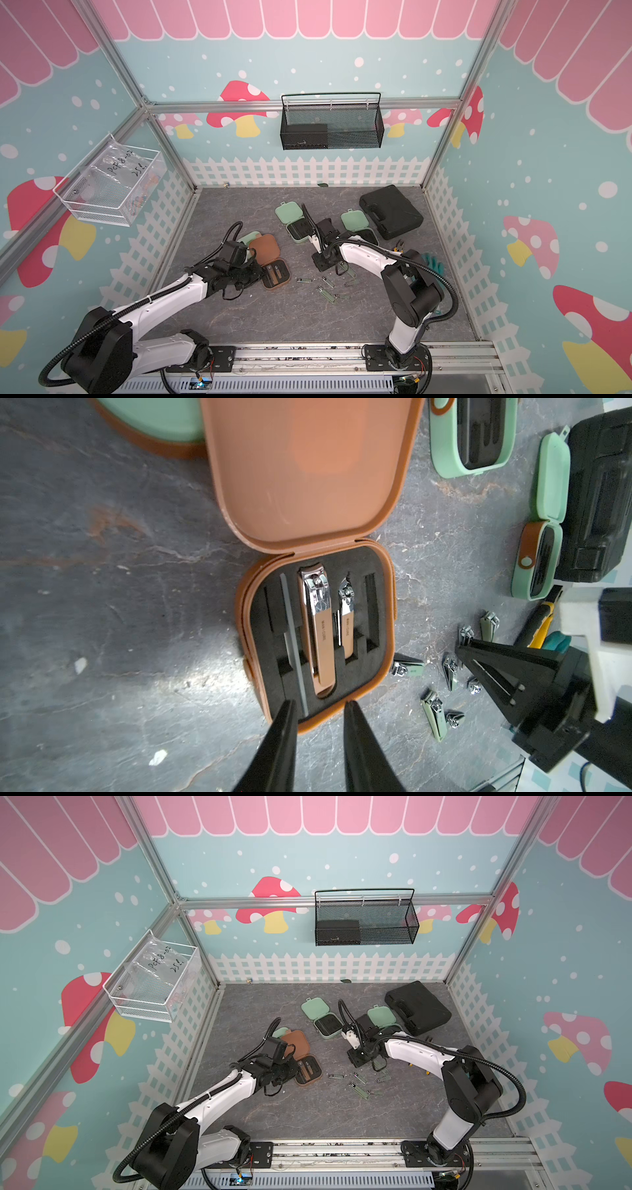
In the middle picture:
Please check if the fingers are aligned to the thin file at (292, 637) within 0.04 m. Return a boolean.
True

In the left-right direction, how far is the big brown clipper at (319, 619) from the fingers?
Right: 0.001 m

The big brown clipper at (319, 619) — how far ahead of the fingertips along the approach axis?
0.049 m

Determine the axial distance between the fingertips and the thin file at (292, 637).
0.042 m

